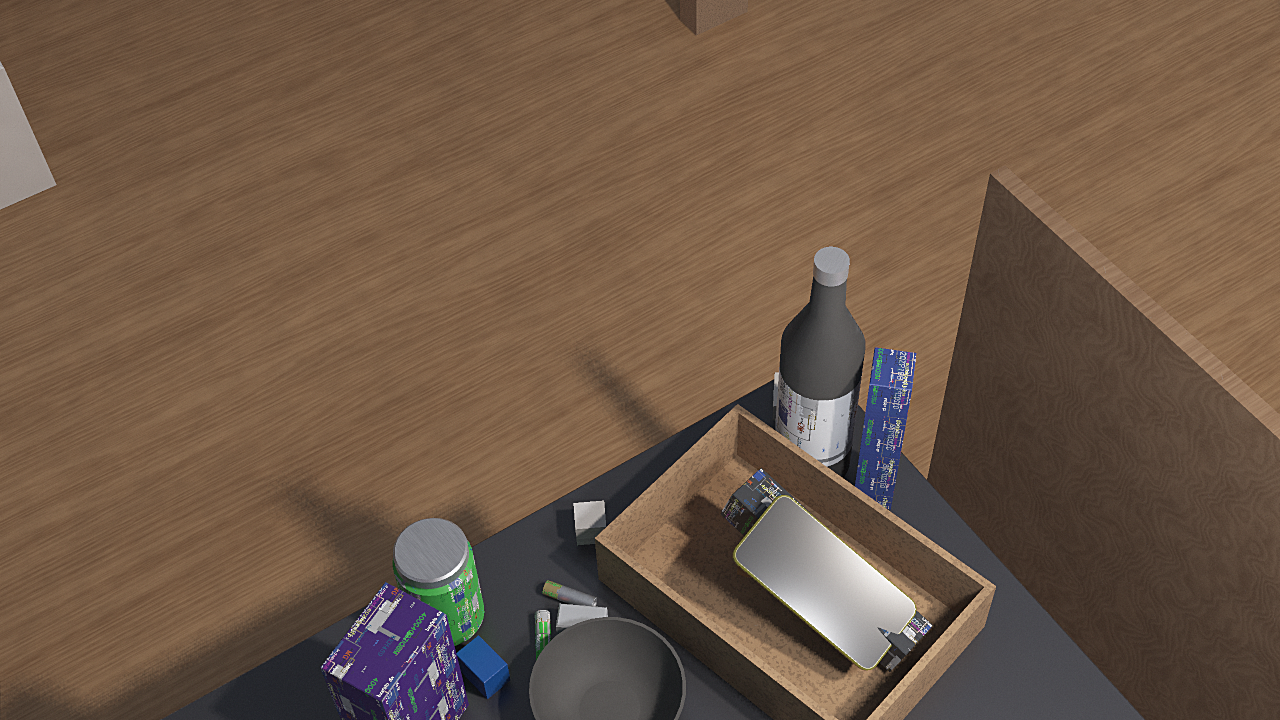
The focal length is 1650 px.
lens-to-surface at <498, 516> distance - 8.9 feet
farther one between the surface at <177, 244> and the phone @ <824, 582> - The surface at <177, 244>
the battery @ <568, 594> z-depth - 5.0 feet
line length the jar @ <440, 573> to the cube @ <589, 521> - 0.6 feet
viewer distance to the jar @ <440, 573> - 4.7 feet
the cube @ <589, 521> observed depth - 5.1 feet
